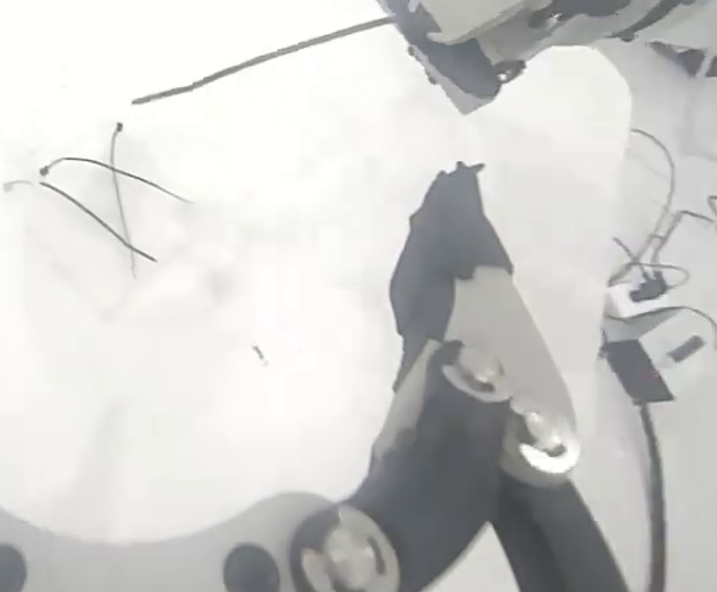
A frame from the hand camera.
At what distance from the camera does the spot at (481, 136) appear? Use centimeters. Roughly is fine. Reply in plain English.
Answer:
From where the picture was taken, the spot at (481, 136) is about 53 cm away.
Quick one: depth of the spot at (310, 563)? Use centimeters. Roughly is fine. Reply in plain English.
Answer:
Measured from the camera, the spot at (310, 563) is 7 cm away.
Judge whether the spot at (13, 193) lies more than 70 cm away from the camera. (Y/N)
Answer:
N
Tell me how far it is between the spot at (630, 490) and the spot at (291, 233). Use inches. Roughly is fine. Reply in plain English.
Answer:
The spot at (630, 490) and the spot at (291, 233) are 55 in apart.
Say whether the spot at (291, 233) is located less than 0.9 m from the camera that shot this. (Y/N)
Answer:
Y
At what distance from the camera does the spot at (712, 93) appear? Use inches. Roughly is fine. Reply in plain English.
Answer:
In camera coordinates, the spot at (712, 93) has a depth of 97 in.
